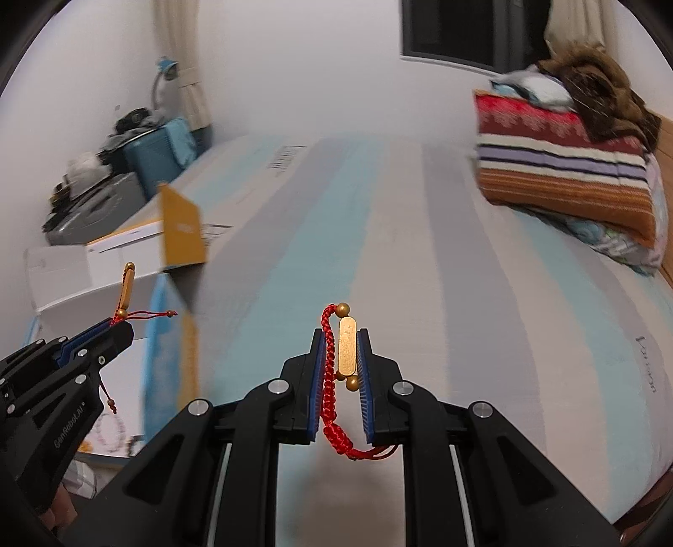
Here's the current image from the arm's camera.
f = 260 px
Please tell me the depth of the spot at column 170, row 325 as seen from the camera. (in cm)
25.8
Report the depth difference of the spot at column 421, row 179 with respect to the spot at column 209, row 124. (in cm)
-29.1
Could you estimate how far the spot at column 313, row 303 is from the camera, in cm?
39.8
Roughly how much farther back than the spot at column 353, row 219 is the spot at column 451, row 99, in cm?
26.2
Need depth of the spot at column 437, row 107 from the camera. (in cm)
90.1
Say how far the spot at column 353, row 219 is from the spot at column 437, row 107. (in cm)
76.7
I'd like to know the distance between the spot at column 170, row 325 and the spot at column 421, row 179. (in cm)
78.8
